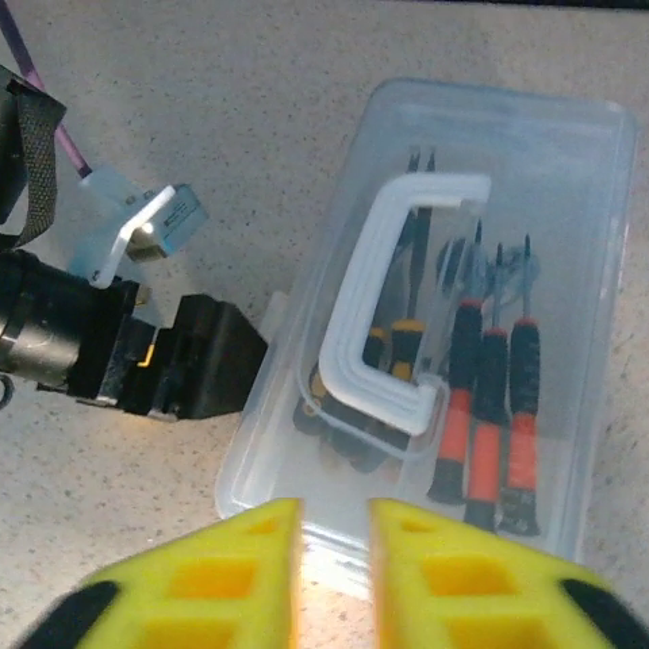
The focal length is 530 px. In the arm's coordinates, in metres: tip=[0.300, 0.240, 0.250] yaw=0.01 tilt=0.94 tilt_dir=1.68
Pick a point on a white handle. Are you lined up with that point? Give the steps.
White handle: at (360, 338)
Where the gripper would land if it went straight down: (392, 575)
Gap right in the image ~ -0.004 m
Gap up in the image ~ 0.092 m
Image right, in the arm's axes = (cos(yaw), sin(yaw)) = (cos(0.01), sin(0.01)) = (1.000, 0.010)
Image up, in the arm's axes = (-sin(yaw), cos(yaw)) = (-0.010, 1.000)
Move = gap right * image right + gap up * image up = -0.004 * (1.000, 0.010) + 0.092 * (-0.010, 1.000) = (-0.005, 0.092) m
Goal = tip + move = (0.300, 0.240) + (-0.005, 0.092) = (0.295, 0.332) m
Length of the move = sqrt((-0.005)**2 + 0.092**2) = 0.092 m
Lined up (within 0.02 m)? 0.092 >= 0.02, so no
